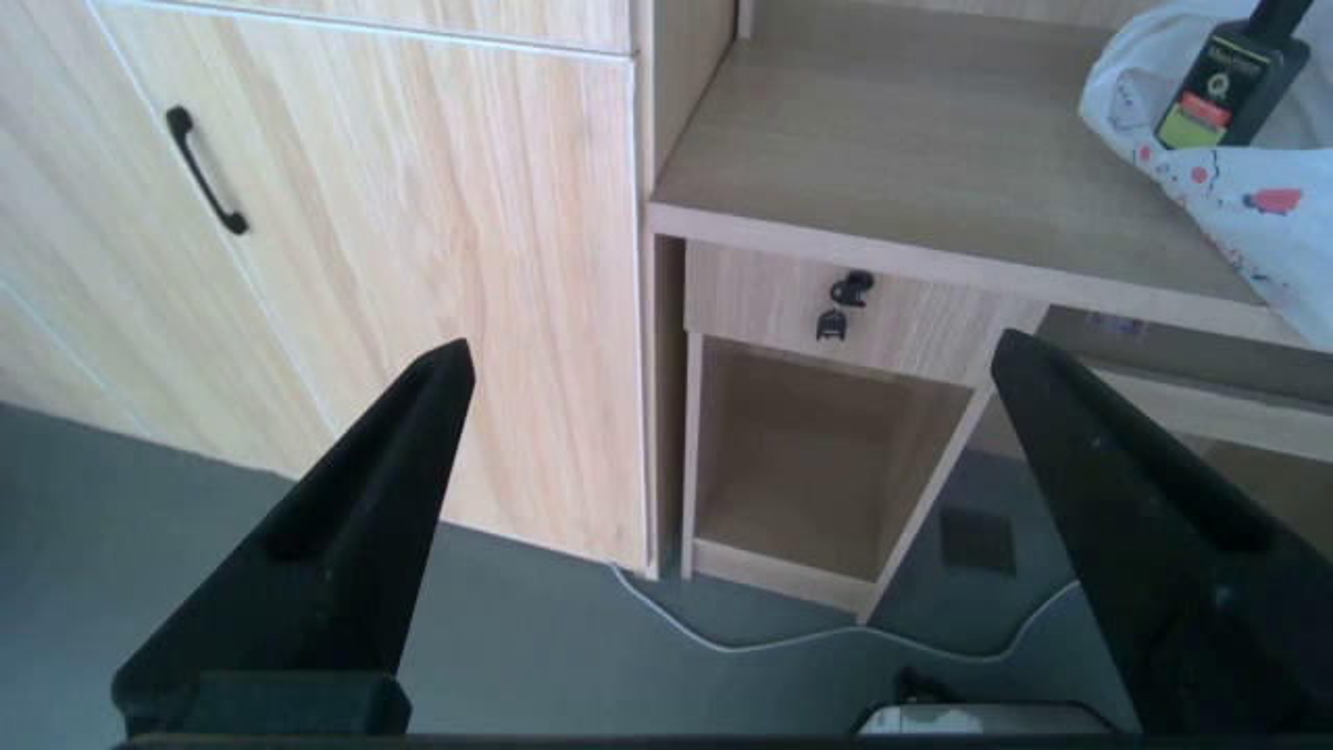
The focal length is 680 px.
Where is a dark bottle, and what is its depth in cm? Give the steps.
Pixel: (1252, 59)
Edges: (1202, 48), (1277, 101)
Apparent span = sqrt((1277 - 1202)^2 + (101 - 48)^2) = 92 px
True span: about 6.9 cm
Depth = focal length * true span / apparent span = 680 * 6.9 / 92 = 51.0 cm
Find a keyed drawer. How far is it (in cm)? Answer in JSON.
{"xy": [923, 332], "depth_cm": 58.1}
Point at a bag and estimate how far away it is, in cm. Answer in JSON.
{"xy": [1252, 190], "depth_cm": 44.0}
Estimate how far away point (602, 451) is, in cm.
83.0
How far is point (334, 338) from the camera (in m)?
0.820
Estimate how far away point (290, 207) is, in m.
0.668
